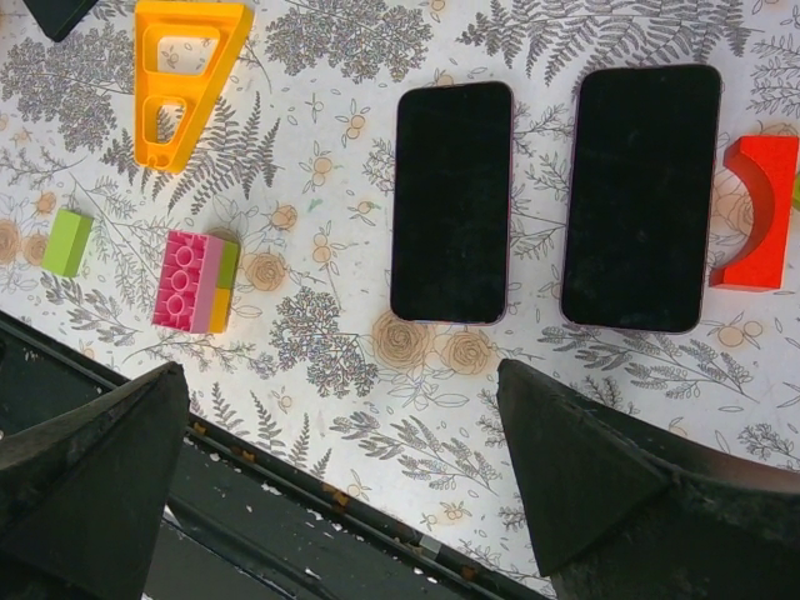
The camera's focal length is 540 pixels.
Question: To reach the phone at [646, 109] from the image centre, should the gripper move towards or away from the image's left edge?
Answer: away from

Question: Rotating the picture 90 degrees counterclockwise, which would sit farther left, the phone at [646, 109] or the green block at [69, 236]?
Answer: the phone

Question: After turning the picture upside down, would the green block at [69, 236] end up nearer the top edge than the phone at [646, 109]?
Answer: yes

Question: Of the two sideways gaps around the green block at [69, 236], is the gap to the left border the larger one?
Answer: no

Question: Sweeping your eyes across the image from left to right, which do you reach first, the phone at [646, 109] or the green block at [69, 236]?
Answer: the green block

